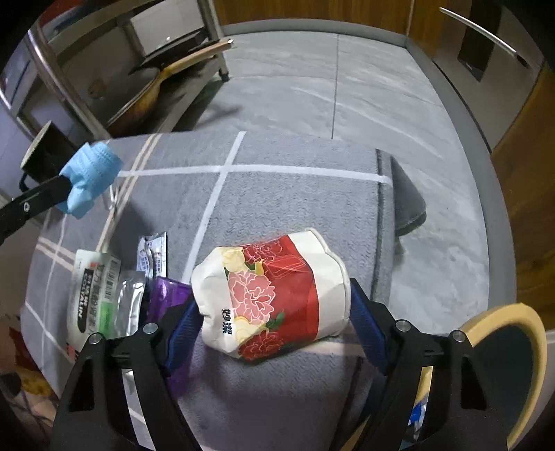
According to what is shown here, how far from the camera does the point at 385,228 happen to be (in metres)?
0.14

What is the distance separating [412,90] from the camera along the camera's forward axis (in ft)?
1.86

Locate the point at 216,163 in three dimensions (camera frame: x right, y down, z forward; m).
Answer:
(-0.058, -0.062, 0.187)

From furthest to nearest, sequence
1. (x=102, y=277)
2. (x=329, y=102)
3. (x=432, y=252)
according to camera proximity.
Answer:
1. (x=329, y=102)
2. (x=432, y=252)
3. (x=102, y=277)

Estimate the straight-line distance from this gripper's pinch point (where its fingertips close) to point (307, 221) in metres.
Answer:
0.05

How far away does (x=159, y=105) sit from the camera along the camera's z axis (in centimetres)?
45.0

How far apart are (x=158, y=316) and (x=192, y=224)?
0.260 ft

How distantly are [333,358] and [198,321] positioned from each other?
3.34 inches

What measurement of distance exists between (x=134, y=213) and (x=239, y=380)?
179 millimetres

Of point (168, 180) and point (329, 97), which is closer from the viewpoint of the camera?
point (168, 180)

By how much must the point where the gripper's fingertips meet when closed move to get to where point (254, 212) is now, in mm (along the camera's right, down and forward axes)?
(-19, -49, 33)

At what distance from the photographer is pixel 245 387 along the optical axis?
0.371ft

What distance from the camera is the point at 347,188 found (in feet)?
0.52

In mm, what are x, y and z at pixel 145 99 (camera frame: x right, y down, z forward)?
(-297, -292, 346)

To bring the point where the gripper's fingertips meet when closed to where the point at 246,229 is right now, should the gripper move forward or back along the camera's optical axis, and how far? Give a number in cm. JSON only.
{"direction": "forward", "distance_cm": 2.8}

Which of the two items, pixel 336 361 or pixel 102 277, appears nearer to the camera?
pixel 336 361

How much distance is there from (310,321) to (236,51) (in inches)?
48.20

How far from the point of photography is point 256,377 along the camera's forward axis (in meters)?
0.12

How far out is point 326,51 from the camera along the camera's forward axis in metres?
0.72

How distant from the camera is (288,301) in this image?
0.319 ft

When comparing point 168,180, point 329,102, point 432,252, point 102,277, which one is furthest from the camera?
point 329,102

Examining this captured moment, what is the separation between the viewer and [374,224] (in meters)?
0.14

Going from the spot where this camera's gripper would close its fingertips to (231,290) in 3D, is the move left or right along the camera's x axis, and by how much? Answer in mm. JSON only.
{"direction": "left", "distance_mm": 24}

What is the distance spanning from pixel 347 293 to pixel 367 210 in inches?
2.99

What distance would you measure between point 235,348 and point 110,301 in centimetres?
13.1

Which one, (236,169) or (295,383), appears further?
(236,169)

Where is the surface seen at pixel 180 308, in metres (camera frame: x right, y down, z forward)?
(-0.045, 0.036, 0.087)
